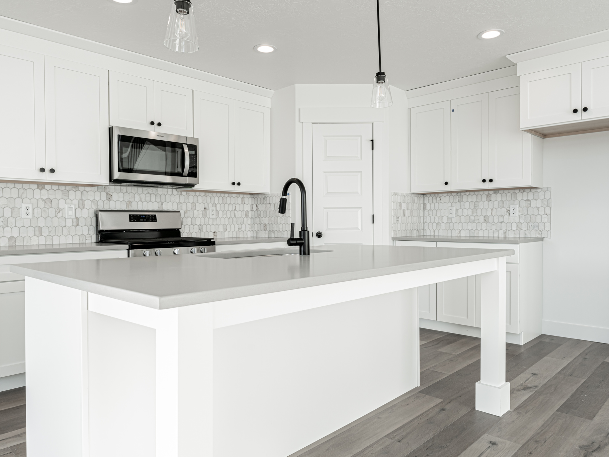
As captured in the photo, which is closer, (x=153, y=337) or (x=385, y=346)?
(x=153, y=337)

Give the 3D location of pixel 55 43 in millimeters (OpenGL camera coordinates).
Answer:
(-1753, 1306, -3104)

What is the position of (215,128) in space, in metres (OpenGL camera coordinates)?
(-0.83, 0.93, -4.09)

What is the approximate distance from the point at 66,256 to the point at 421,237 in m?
2.97

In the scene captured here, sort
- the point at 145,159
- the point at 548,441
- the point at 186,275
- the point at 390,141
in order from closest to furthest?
the point at 186,275, the point at 548,441, the point at 145,159, the point at 390,141

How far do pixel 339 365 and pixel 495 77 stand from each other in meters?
3.12

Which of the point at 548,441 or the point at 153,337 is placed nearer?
the point at 153,337

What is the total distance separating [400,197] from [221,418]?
331 centimetres

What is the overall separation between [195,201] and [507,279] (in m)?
2.91

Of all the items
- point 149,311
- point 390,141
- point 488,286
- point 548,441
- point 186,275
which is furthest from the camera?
point 390,141

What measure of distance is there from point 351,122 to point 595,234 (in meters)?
2.36

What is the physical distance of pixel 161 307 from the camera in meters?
0.89

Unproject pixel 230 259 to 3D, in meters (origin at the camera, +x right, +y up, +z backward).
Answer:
(-0.30, -0.13, -1.79)

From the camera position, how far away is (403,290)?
2492 millimetres

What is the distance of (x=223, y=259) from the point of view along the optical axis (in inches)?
68.6

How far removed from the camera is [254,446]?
1.71 m

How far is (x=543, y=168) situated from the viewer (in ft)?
12.9

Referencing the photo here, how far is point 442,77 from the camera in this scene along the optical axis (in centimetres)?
408

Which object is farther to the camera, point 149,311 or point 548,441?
point 548,441

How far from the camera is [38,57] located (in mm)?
3026

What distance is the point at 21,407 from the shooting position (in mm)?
2464

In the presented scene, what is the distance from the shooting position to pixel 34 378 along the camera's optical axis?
1602mm

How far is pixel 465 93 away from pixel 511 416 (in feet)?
9.76
